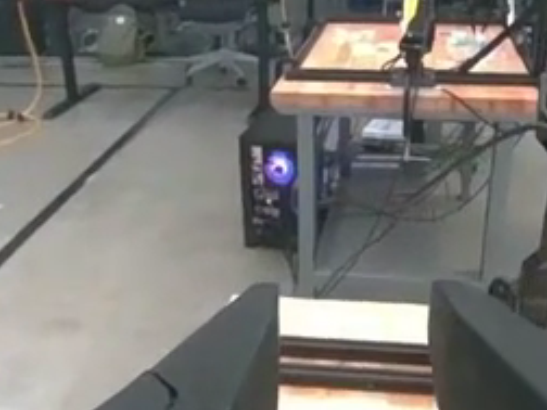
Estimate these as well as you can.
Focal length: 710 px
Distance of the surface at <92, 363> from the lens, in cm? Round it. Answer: 226
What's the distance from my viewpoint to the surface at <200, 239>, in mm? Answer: 2952
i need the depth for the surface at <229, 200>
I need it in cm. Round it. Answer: 328
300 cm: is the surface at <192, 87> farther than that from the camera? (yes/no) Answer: Yes
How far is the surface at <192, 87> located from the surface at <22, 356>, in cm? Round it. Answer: 292
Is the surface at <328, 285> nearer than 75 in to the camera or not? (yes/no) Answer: No
